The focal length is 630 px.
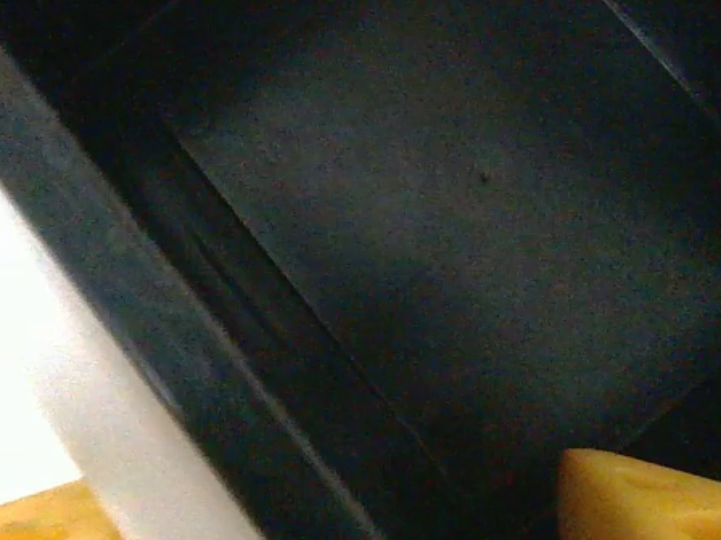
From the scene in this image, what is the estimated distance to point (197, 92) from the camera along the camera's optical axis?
14.2 cm

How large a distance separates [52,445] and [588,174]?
0.135m

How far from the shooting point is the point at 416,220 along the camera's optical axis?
0.457ft

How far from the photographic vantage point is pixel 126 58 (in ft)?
0.470

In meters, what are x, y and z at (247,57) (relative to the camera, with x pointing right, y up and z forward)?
(-0.026, 0.049, 0.143)

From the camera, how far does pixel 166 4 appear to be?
14.3 centimetres

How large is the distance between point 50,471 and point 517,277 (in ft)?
0.372

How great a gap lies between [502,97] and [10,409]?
0.436 ft

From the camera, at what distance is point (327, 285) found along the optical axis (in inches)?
5.46

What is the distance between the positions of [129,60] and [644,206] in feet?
0.399

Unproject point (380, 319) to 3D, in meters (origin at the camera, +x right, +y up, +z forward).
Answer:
(0.004, -0.011, 0.138)

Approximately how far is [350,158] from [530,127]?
4.1cm

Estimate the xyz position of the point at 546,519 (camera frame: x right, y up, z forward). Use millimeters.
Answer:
(37, -49, 125)

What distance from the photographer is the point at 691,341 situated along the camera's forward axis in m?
0.135

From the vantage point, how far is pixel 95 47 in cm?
13.9

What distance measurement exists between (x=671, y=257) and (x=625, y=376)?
2.8 cm

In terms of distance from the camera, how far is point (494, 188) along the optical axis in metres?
0.139

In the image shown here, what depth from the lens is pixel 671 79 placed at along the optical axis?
0.140 meters
